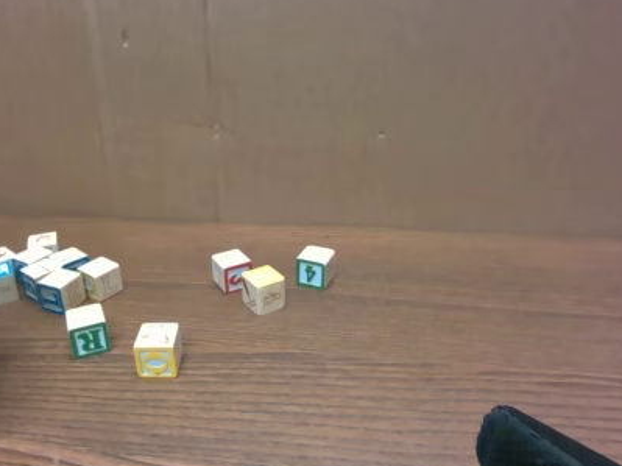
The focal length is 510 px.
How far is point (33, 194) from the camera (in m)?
0.701
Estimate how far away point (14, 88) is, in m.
0.638
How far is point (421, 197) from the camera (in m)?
0.585
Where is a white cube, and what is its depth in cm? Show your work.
Pixel: (102, 270)
Opposite edges: (96, 260), (109, 296)
Apparent span = sqrt((109 - 96)**2 + (296 - 260)**2) = 38 px
Physical span ~ 3.8 cm
Distance = focal length * physical span / apparent span = 510 * 3.8 / 38 = 51.0 cm
